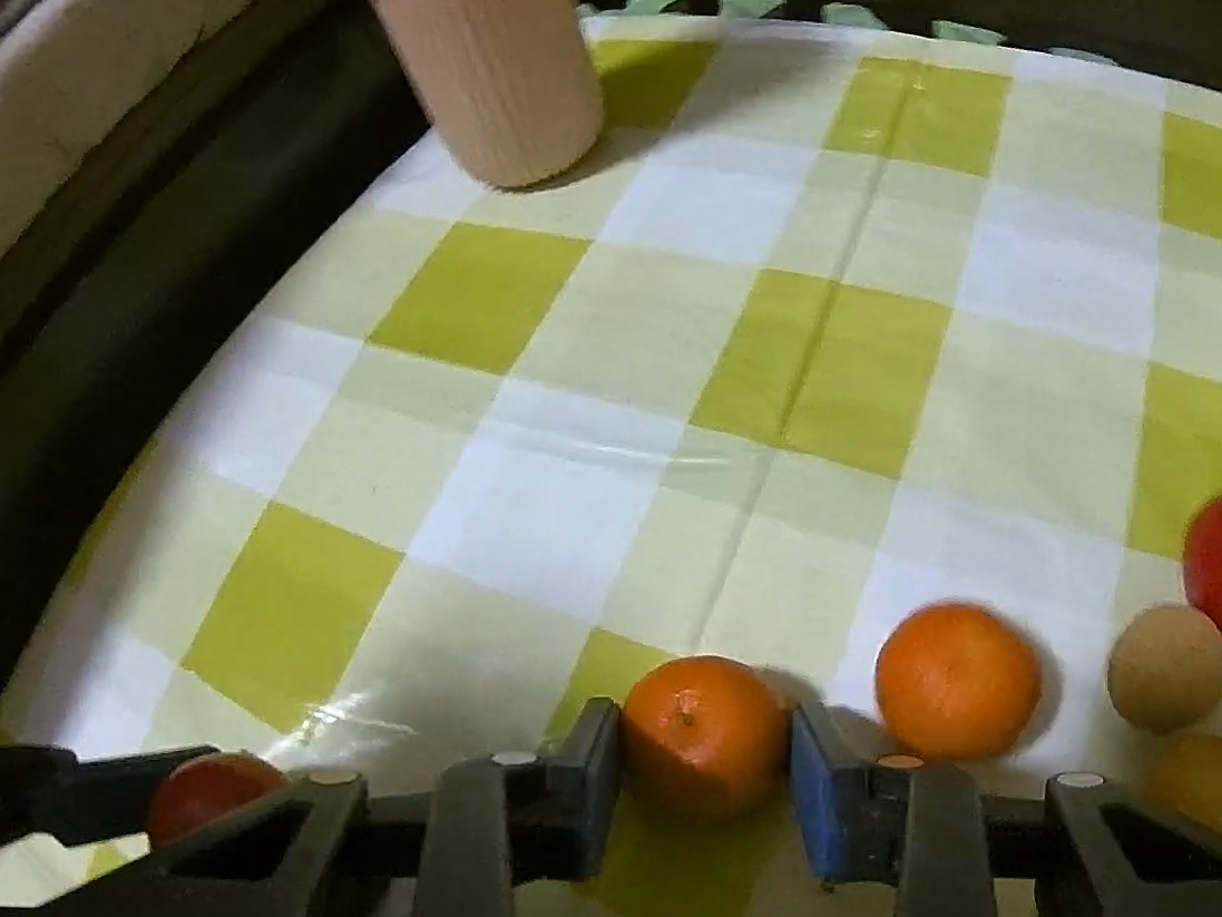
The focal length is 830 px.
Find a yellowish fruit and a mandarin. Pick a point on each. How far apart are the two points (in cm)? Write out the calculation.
Yellowish fruit: at (1202, 781), depth ~ 13.4 cm
Mandarin: at (706, 748), depth ~ 13.3 cm
Difference in the image plane ~ 9.7 cm
Depth difference = 13.4 - 13.3 = 0.1 cm
Distance = sqrt(difference in the image plane**2 + depth difference**2) = sqrt(9.7**2 + 0.1**2) = 9.7 cm
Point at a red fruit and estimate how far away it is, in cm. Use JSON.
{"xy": [211, 787], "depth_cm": 14.3}
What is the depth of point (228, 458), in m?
0.231
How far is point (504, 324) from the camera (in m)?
0.238
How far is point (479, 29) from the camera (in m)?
0.204
